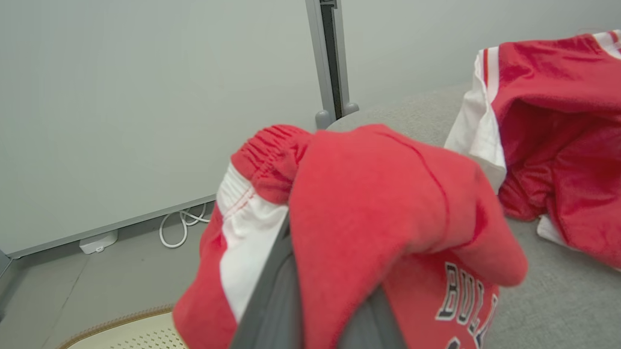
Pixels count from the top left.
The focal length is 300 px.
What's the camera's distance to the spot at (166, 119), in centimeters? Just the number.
68.6
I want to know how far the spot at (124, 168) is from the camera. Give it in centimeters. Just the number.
72.8
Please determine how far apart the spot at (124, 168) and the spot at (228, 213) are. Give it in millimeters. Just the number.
758
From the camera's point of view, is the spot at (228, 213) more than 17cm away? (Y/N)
N
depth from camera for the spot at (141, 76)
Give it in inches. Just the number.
24.6
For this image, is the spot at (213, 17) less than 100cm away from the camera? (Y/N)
Y
